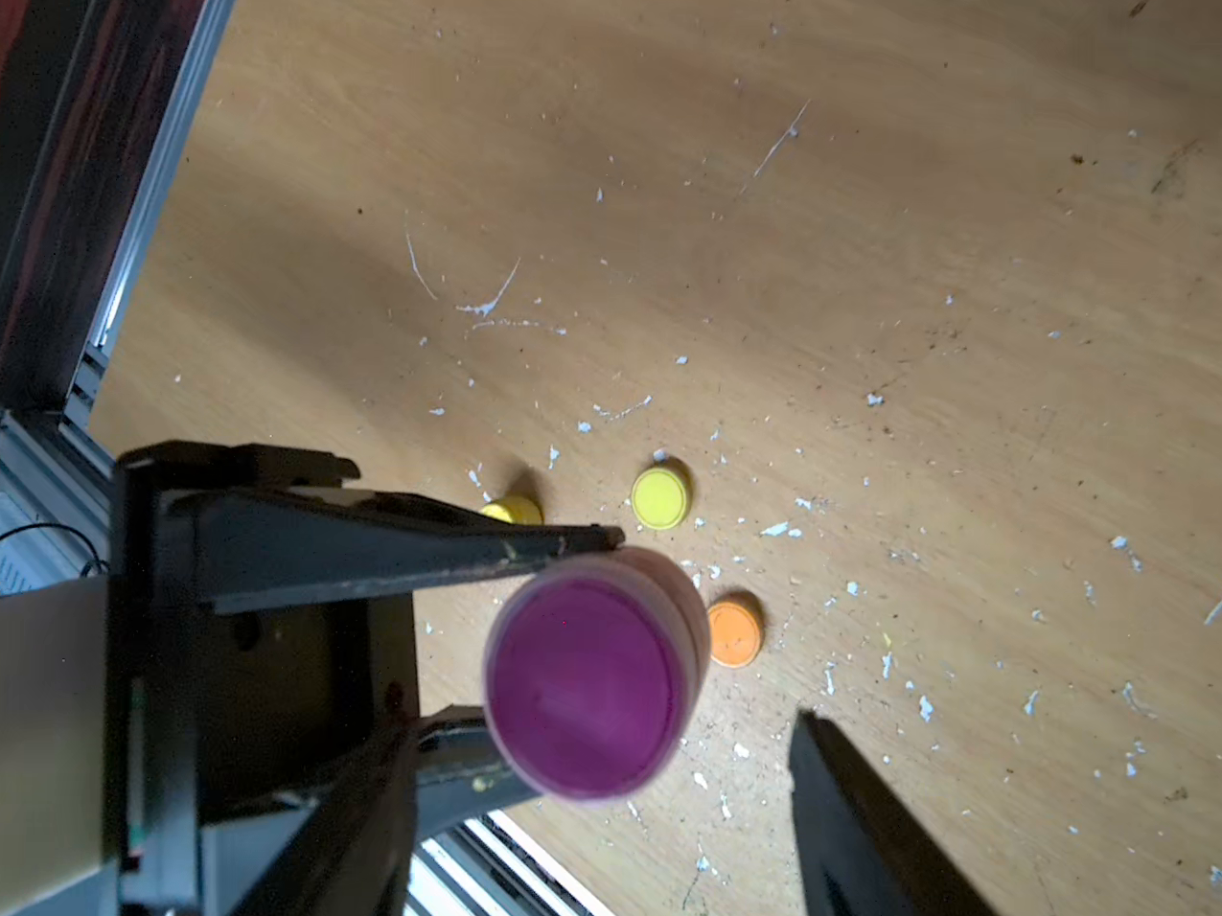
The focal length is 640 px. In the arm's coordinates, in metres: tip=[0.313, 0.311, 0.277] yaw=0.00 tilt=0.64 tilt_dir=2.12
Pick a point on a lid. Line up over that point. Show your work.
Lid: at (586, 685)
Where the gripper would land: (591, 759)
Gap right in the image ≈ 0.000 m
Gap up in the image ≈ 0.010 m
Image right, in the arm's axes = (cos(yaw), sin(yaw)) = (cos(0.00), sin(0.00)) = (1.000, 0.000)
Image up, in the arm's axes = (-sin(yaw), cos(yaw)) = (0.000, 1.000)
Move = gap right * image right + gap up * image up = 0.000 * (1.000, 0.000) + 0.010 * (0.000, 1.000) = (0.000, 0.010) m
New position = tip + move = (0.313, 0.311) + (0.000, 0.010) = (0.313, 0.321) m
Distance to move = sqrt(0.000^2 + 0.010^2) = 0.010 m
Already lined up (within 0.02 m)? 0.010 < 0.02, so yes
